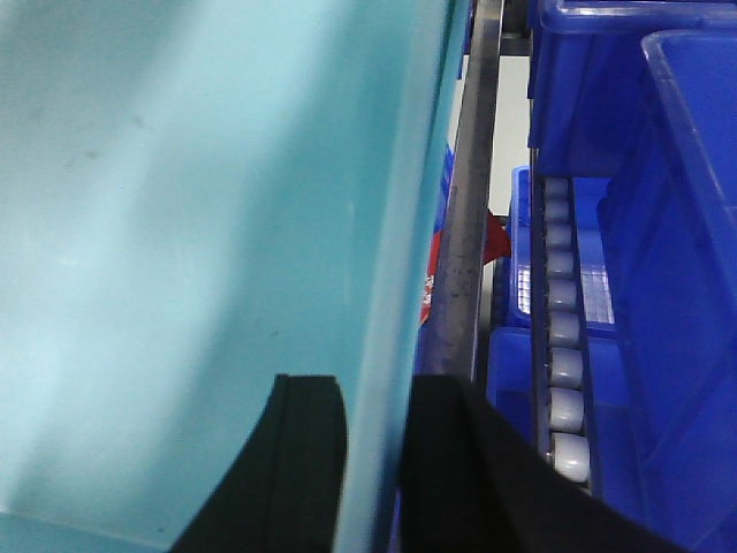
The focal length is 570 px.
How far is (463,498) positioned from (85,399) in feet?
0.604

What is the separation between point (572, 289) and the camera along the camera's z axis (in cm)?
49.8

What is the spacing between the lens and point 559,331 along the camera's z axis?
1.542 feet

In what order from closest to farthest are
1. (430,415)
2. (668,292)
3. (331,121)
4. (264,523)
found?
(264,523) → (430,415) → (331,121) → (668,292)

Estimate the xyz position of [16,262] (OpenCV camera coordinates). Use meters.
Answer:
(-0.135, 0.002, 0.221)

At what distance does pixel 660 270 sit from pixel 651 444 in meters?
0.117

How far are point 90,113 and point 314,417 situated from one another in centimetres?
18.6

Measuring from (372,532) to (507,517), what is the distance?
0.149 ft

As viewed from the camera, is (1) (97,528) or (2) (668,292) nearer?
(1) (97,528)

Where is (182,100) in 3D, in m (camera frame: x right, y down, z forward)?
(-0.077, -0.065, 0.237)

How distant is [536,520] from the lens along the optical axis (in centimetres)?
6.8

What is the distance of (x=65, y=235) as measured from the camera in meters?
0.223

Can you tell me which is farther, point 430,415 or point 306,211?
point 306,211

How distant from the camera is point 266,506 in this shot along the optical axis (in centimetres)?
7.5

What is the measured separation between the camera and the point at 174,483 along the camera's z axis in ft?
0.702

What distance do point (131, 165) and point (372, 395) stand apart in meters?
0.168

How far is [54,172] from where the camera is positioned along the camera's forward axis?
8.77 inches

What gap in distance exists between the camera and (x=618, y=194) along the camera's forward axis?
49.8 centimetres

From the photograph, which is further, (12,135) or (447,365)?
(447,365)

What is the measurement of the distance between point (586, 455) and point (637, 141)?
0.264m

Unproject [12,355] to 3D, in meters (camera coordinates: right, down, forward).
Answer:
(-0.137, 0.038, 0.220)

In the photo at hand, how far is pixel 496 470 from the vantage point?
0.080 metres

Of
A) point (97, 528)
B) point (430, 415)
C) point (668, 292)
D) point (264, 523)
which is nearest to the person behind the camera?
point (264, 523)
